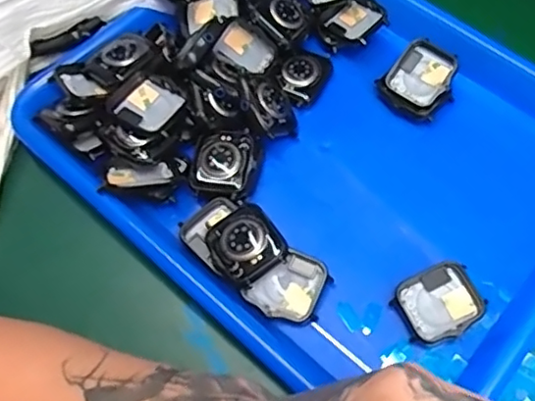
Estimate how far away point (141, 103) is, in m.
0.357
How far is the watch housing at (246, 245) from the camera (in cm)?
33.5
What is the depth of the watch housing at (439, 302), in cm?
33.0
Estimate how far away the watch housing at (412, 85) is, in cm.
40.2
